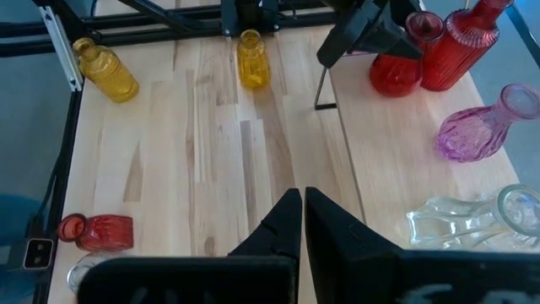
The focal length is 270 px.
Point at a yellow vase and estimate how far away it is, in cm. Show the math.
Pixel: (104, 70)
Endpoints: (92, 81), (116, 57)
Span in pixels = √((116 - 92)² + (81 - 57)²) = 34 px
Physical span ≈ 5.9 cm
Distance = focal length × physical span / span in pixels = 270 × 5.9 / 34 = 46.9 cm
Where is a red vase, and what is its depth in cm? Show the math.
Pixel: (102, 232)
Endpoints: (58, 231), (132, 233)
Span in pixels = √((132 - 58)² + (233 - 231)²) = 74 px
Physical span ≈ 10.9 cm
Distance = focal length × physical span / span in pixels = 270 × 10.9 / 74 = 39.8 cm
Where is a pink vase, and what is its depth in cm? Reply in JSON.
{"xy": [473, 131], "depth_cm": 28.6}
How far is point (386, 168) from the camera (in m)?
0.338
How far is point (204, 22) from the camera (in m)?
0.599
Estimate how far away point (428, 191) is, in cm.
32.6
